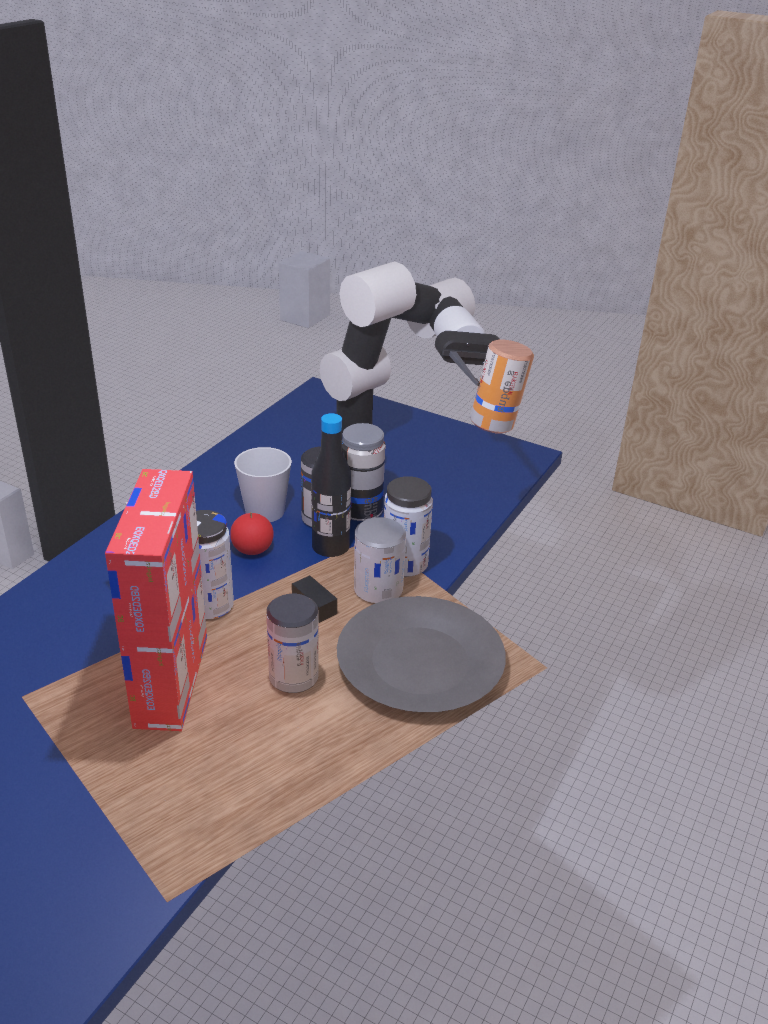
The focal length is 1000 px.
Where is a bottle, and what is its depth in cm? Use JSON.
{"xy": [331, 492], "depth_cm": 149.3}
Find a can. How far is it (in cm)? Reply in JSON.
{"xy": [292, 642], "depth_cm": 126.1}
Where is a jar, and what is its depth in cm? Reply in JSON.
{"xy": [412, 517], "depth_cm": 145.8}
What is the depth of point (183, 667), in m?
1.245
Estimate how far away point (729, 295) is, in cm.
278.1
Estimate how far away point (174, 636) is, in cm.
118.4
